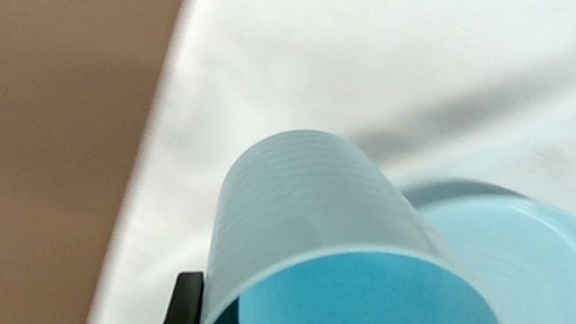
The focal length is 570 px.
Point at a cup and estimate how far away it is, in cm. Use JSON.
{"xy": [381, 291], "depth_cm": 18.1}
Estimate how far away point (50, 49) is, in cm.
28.4
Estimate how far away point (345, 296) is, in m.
0.186
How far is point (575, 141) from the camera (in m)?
0.302
